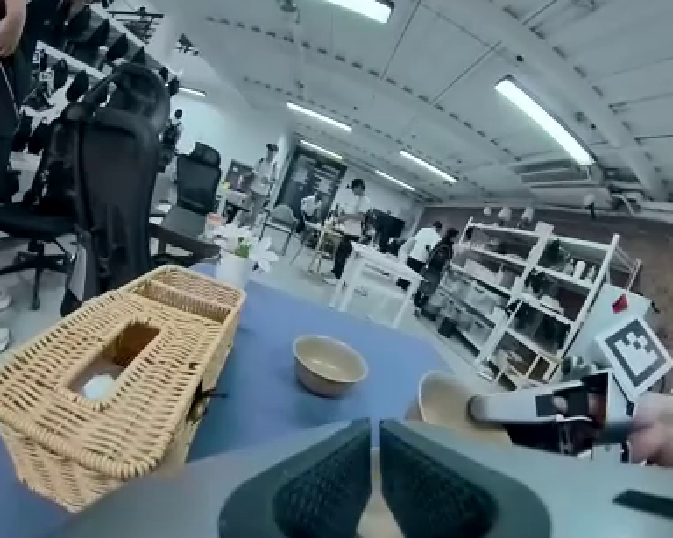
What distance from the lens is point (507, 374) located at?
2259 millimetres

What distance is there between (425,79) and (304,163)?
10.117ft

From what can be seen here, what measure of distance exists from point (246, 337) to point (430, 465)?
0.422 meters

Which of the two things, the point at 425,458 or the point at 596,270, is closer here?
the point at 425,458

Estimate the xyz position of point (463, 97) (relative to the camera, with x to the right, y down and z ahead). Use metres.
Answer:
(1.457, -2.100, 2.664)

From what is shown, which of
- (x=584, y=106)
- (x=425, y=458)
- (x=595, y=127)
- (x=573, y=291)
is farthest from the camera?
(x=573, y=291)

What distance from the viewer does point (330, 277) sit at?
418.1cm

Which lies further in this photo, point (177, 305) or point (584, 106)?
point (584, 106)

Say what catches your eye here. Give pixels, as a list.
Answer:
- basket (113, 386)

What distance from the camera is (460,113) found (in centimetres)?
302.8

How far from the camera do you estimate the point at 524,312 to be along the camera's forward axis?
2.702m

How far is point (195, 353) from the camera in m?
0.205

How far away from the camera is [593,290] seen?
5.941ft

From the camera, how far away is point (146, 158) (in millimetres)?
502

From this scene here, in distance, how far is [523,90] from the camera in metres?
1.587

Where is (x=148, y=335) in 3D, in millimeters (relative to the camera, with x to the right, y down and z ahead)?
(-180, 60, 223)

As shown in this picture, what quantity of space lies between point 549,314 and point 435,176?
11.276 feet

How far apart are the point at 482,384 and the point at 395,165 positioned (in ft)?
13.810
